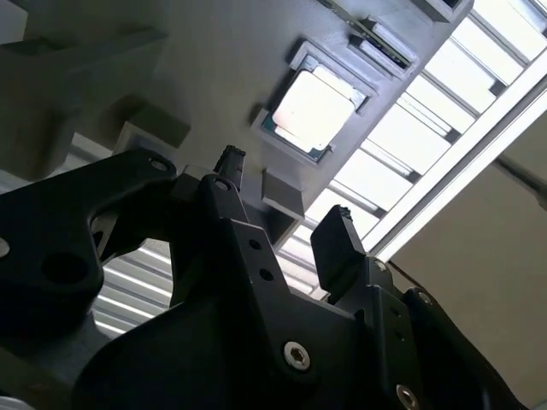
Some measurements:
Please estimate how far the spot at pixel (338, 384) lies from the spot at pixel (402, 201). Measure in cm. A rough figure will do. Around 23 centimeters, point to point.
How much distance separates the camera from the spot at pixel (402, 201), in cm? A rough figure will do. About 27 centimeters from the camera.
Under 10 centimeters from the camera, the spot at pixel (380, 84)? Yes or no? no
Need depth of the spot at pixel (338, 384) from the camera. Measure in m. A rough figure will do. I'd estimate 0.07 meters.
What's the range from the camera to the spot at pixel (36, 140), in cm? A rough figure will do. About 9 centimeters.
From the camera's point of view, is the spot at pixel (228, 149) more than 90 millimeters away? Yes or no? yes
